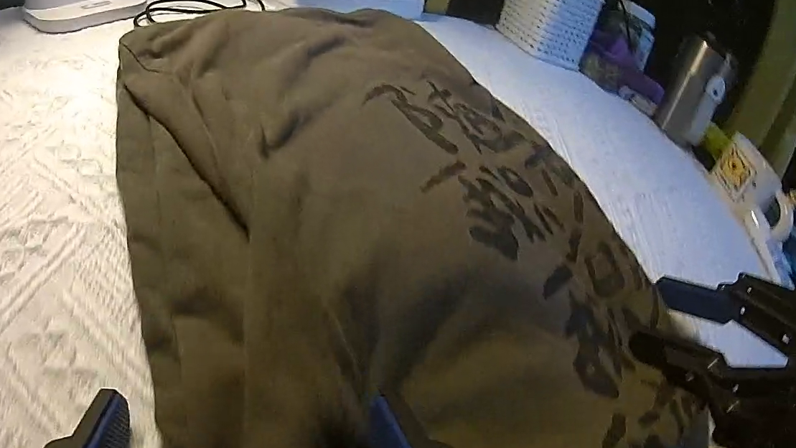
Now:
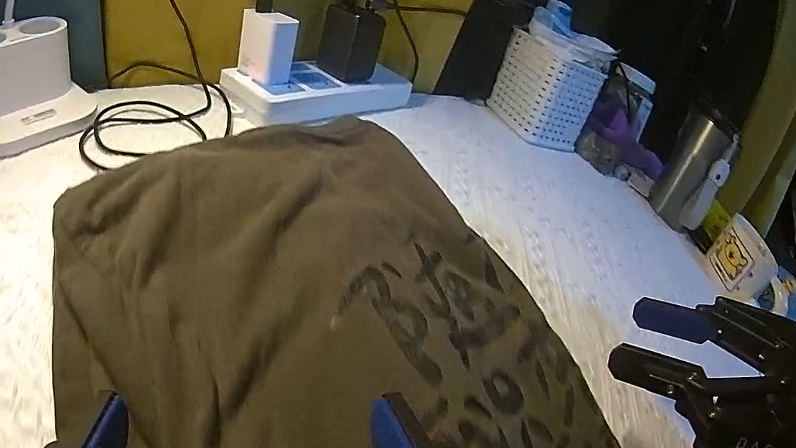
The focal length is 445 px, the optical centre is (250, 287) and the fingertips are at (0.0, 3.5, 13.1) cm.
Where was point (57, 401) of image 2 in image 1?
[119, 154]
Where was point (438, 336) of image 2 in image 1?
[452, 128]
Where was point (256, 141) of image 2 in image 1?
[289, 14]
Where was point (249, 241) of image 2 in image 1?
[286, 59]
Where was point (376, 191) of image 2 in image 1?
[393, 50]
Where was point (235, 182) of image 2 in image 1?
[272, 28]
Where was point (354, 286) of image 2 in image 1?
[375, 91]
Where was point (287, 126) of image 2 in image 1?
[315, 9]
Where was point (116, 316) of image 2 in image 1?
[175, 97]
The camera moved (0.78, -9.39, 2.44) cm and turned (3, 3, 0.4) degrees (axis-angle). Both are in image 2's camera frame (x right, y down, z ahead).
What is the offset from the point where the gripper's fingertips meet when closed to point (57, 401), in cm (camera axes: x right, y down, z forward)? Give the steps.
In image 1: (119, 154)
Lens distortion: too large to triangulate
Depth ≈ 15.8 cm
Right of the camera ≈ -7.5 cm
Down from the camera ≈ 4.4 cm
From the fingertips = (right, down, depth) − fingertips = (-7.5, 4.4, 15.8) − (0.0, 3.5, 13.1) = (-7.5, 0.9, 2.7) cm
If I closed now, would that point be between the fingertips? no
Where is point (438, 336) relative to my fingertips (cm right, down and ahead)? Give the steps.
In image 1: (452, 128)
Lens distortion: too large to triangulate
Depth ≈ 19.3 cm
Right of the camera ≈ 8.7 cm
Down from the camera ≈ 2.2 cm
From the fingertips = (right, down, depth) − fingertips = (8.7, 2.2, 19.3) − (0.0, 3.5, 13.1) = (8.7, -1.3, 6.2) cm
If I closed now, would that point be between the fingertips? no
